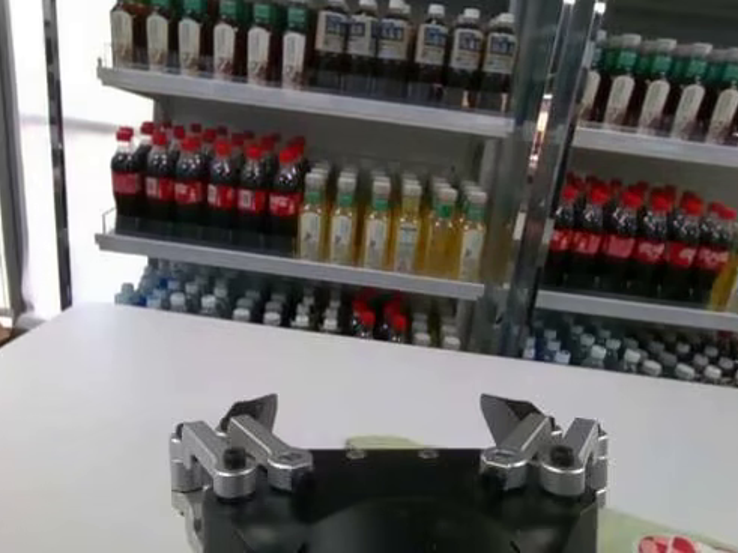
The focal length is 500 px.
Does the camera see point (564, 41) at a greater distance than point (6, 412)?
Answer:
yes
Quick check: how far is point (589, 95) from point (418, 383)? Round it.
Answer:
The estimated distance from point (418, 383) to point (589, 95) is 84 cm.
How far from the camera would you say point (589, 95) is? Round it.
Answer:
Measured from the camera, point (589, 95) is 106 cm away.
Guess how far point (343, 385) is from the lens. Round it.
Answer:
Relative to the camera, point (343, 385) sits at a depth of 49 cm.
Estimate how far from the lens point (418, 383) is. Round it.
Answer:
As far as I can tell, point (418, 383) is 52 cm from the camera.
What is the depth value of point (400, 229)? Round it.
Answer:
The depth of point (400, 229) is 111 cm.
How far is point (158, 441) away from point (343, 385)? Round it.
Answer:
The segment joining point (158, 441) and point (343, 385) has a length of 18 cm.
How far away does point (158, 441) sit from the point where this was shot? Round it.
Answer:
From the lens, point (158, 441) is about 38 cm away.
